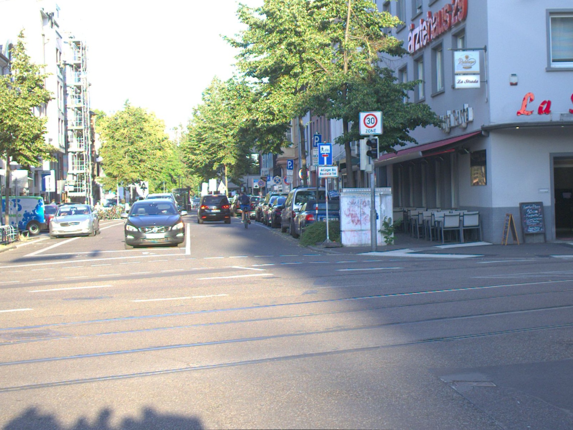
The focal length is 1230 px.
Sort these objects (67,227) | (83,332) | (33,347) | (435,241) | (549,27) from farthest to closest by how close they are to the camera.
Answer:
(67,227)
(435,241)
(549,27)
(83,332)
(33,347)

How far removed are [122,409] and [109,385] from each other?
1177 mm

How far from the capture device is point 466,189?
1555 inches

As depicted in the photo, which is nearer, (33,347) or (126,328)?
(33,347)

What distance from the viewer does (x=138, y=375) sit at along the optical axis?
9.99 metres

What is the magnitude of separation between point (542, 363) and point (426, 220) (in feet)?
97.6

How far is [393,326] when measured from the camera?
13417mm

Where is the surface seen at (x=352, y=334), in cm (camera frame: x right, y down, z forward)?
(68, 123, 1275)

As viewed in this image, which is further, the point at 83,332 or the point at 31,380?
the point at 83,332

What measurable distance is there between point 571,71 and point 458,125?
18.4ft

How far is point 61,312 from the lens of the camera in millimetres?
15609

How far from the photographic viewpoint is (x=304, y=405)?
8461 millimetres

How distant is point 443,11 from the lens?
41.2 meters

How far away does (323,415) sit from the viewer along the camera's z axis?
8.07 m

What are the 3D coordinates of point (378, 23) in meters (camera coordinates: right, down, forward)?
(2.85, -5.92, 38.16)

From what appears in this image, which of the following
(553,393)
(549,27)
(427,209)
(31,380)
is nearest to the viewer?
(553,393)

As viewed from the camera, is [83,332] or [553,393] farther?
[83,332]

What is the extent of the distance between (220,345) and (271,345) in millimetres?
503

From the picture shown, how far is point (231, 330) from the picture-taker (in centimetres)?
1315

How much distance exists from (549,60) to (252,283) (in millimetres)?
16484

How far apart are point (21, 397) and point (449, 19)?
108 ft

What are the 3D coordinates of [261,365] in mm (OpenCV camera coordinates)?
(-213, 1280, 10539)

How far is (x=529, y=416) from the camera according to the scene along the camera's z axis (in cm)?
798
